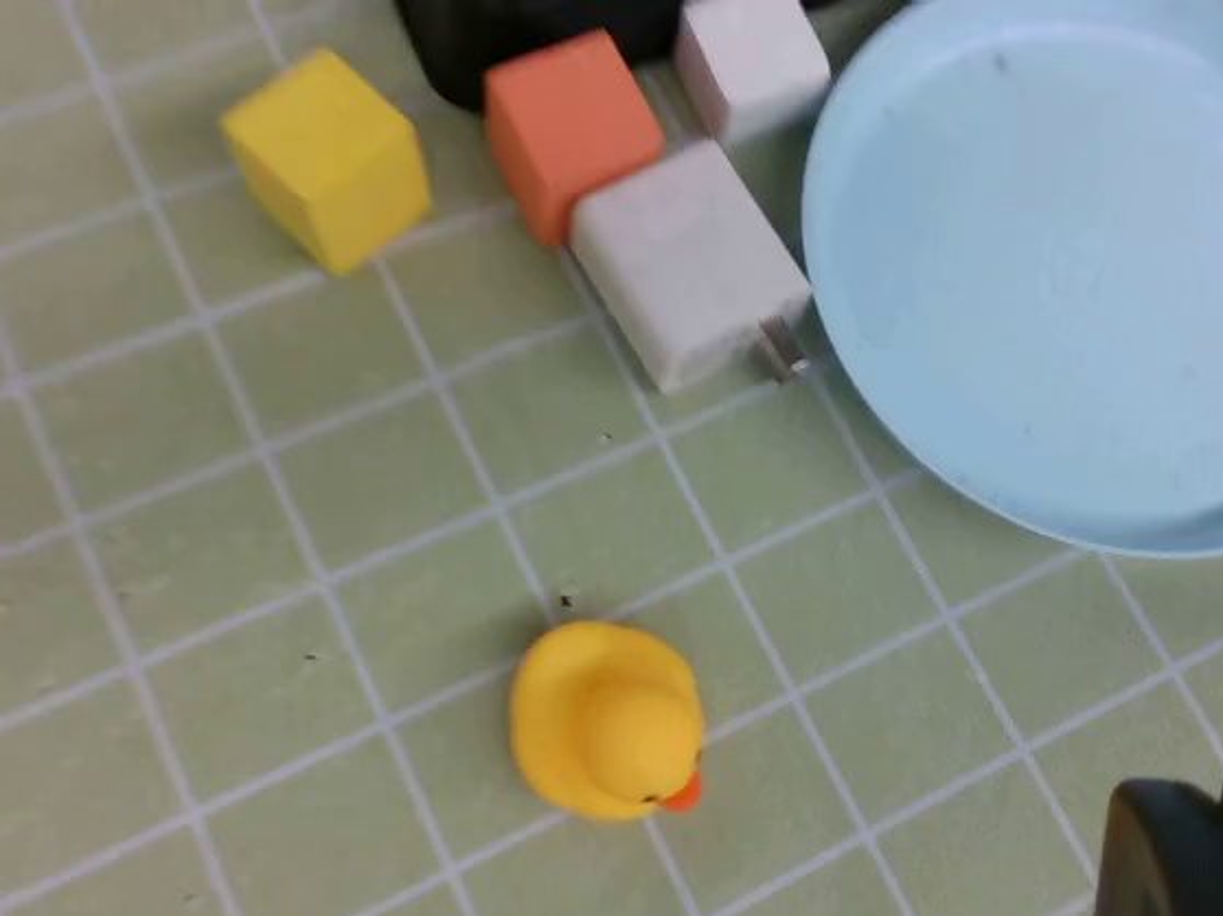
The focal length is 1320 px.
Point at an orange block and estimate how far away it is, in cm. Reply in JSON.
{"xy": [573, 126], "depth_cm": 35.1}
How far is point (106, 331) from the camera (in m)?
0.352
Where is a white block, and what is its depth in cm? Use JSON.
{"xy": [673, 242], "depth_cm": 35.0}
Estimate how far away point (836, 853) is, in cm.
33.2
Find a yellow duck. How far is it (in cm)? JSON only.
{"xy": [606, 706], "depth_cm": 30.1}
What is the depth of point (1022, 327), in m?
0.384
